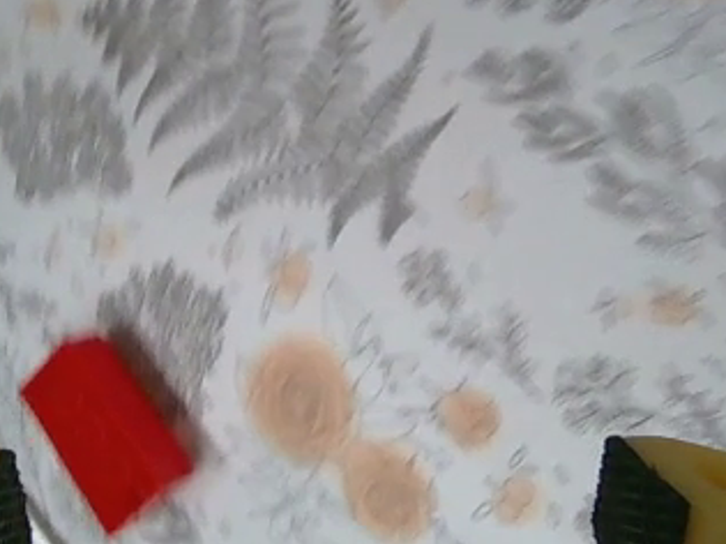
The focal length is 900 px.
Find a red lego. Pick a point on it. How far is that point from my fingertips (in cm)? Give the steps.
Where the fingertips would meet: at (310, 485), depth ≈ 9.3 cm
Red lego: at (121, 452), depth ≈ 30.8 cm
Forward = object depth - fingertip depth = 30.8 - 9.3 = 21.5 cm
Right of the fingertips ≈ -6.2 cm
Down from the fingertips ≈ 7.1 cm
Distance = √(forward² + right² + down²) = √(21.5² + (-6.2)² + 7.1²) = 23.5 cm
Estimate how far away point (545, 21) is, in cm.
27.5
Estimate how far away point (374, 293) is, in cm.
29.4
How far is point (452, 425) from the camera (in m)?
0.28
